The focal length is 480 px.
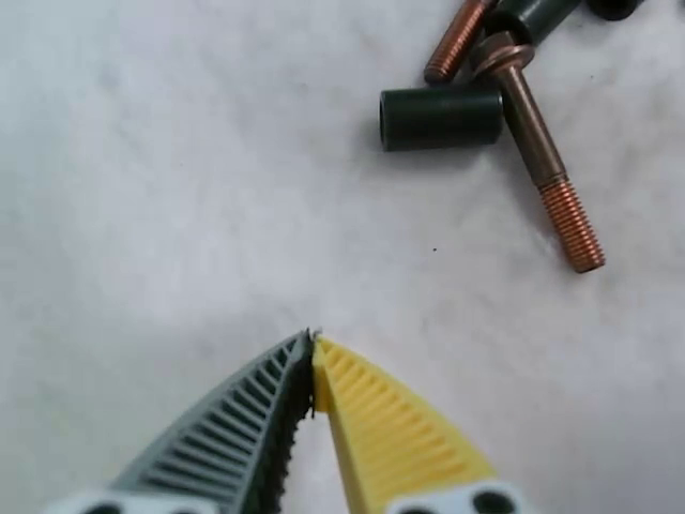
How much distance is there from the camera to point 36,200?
15.2 centimetres

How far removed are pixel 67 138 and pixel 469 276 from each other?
0.134 m

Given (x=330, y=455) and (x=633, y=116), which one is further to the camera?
(x=633, y=116)

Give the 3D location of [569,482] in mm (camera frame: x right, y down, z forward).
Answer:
(62, 62, 133)

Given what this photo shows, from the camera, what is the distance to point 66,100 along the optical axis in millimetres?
159

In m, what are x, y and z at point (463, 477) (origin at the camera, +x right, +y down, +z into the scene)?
(0.020, 0.037, 0.081)

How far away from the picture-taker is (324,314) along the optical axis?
5.63 inches

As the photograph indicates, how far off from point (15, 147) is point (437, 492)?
161mm

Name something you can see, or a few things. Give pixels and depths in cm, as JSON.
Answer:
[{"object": "bolt", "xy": [539, 161], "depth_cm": 14.0}]

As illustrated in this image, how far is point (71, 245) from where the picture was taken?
0.487 ft

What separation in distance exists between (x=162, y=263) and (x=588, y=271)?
12.6 centimetres

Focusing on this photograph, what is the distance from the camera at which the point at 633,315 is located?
0.142m

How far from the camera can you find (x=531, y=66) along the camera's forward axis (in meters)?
0.159

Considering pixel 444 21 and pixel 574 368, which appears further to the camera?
pixel 444 21

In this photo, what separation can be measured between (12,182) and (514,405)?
16.7cm

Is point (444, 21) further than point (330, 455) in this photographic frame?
Yes

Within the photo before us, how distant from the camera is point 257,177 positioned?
0.499ft

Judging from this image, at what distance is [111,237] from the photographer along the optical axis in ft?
0.488
